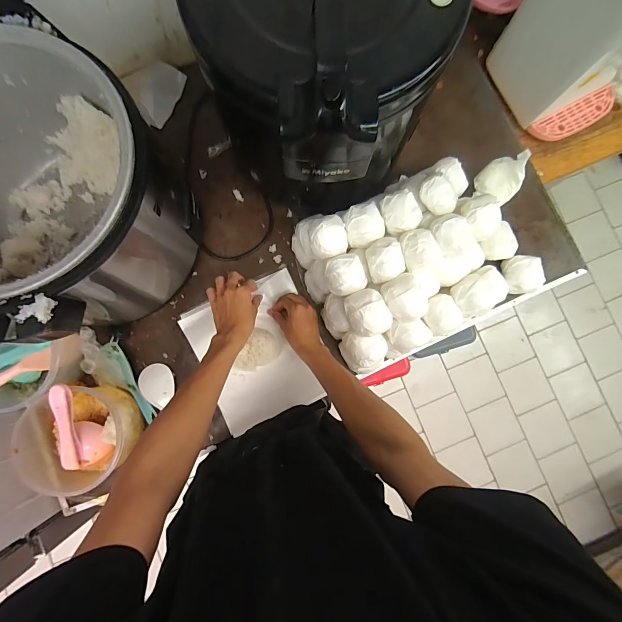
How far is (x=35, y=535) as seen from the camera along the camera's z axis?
63.9cm

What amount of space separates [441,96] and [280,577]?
961 mm

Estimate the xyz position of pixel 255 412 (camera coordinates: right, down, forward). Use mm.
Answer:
(-118, 217, 727)

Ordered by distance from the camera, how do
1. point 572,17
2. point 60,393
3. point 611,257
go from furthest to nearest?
point 611,257 → point 572,17 → point 60,393

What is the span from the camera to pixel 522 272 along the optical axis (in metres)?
0.707

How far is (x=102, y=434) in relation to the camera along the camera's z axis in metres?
0.649

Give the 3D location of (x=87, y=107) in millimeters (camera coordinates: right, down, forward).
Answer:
(-342, -311, 521)

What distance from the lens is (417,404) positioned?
1.535 metres

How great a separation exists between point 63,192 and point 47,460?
0.528 metres

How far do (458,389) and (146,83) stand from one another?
1.576m

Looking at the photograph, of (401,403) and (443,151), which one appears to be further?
(401,403)

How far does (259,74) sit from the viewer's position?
415mm

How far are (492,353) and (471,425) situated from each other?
346 millimetres

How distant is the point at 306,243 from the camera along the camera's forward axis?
667mm

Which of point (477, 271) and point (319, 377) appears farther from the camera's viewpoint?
point (477, 271)

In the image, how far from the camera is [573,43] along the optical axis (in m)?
0.668

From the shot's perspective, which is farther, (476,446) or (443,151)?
(476,446)

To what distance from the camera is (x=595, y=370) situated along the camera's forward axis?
5.264ft

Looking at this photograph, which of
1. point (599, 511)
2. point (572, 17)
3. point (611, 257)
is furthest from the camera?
point (611, 257)

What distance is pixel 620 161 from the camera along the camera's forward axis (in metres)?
1.702

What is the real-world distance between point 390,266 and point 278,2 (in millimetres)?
583

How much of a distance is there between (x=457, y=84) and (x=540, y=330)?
126.3cm

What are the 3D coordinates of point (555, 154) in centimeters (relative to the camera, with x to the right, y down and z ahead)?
(61.7, -39.5, 86.0)
